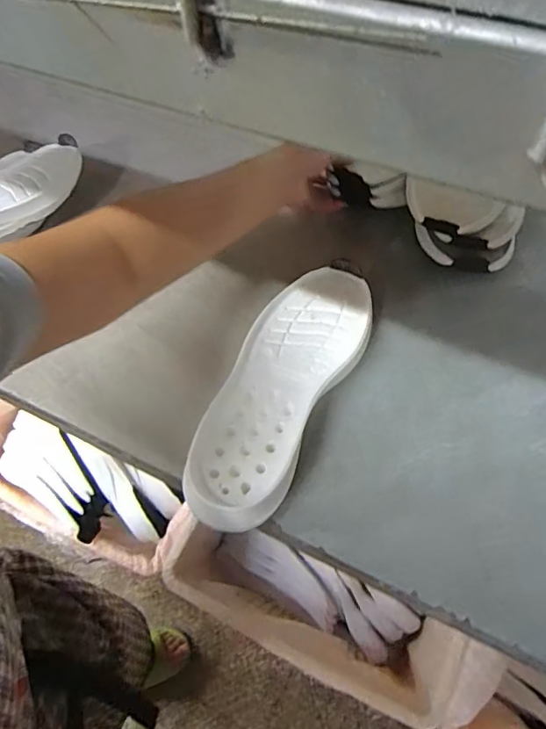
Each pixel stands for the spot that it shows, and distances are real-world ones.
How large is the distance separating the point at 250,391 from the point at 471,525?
218 mm

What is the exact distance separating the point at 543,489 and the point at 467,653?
0.429m

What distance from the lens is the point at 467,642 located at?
717 millimetres

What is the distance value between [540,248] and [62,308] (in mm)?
505

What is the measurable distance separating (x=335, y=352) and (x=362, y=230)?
17.4 centimetres

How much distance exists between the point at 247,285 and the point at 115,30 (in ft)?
1.467

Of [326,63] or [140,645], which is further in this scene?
[140,645]

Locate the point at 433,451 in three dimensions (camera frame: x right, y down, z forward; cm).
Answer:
(14.3, 7.8, 44.1)

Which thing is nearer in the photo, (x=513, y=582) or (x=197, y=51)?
(x=197, y=51)

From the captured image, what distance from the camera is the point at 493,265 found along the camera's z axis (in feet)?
1.684

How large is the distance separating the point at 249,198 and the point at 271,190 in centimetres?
2.5

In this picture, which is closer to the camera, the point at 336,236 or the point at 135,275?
the point at 135,275

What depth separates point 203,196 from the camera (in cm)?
46.2

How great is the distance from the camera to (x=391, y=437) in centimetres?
44.9

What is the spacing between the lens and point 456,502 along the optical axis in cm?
41.5

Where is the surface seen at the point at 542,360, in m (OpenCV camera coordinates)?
(0.263, -0.004, 0.483)

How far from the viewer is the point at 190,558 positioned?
101.0 centimetres

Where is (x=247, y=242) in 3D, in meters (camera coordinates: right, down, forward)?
(-0.029, -0.143, 0.580)

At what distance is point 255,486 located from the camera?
0.400 meters

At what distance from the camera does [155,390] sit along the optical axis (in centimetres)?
48.7

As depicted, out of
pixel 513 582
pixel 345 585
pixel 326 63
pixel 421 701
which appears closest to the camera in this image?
pixel 326 63

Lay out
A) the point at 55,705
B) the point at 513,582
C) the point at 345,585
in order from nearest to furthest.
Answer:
the point at 513,582
the point at 55,705
the point at 345,585

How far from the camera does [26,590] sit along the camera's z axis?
0.501 meters
